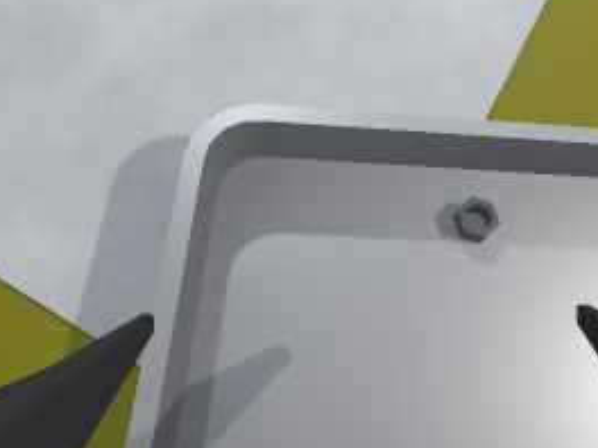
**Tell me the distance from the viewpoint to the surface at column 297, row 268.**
219 millimetres from the camera.

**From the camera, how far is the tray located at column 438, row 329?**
About 208 millimetres.

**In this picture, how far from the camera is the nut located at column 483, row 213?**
Roughly 220 millimetres.

